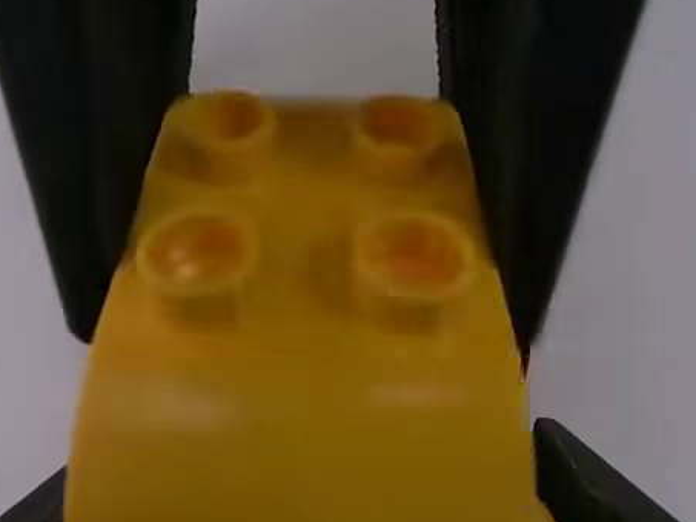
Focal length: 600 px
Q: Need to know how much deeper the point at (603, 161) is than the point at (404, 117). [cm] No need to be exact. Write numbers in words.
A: Seven centimetres.
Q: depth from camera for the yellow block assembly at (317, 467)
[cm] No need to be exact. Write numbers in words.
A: Five centimetres.
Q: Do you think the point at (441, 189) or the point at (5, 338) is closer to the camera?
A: The point at (441, 189).
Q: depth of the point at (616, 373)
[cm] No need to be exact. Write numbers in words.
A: Eleven centimetres.
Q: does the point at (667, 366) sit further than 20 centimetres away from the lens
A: No.
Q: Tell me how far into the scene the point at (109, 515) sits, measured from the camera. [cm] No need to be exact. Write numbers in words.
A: Five centimetres.
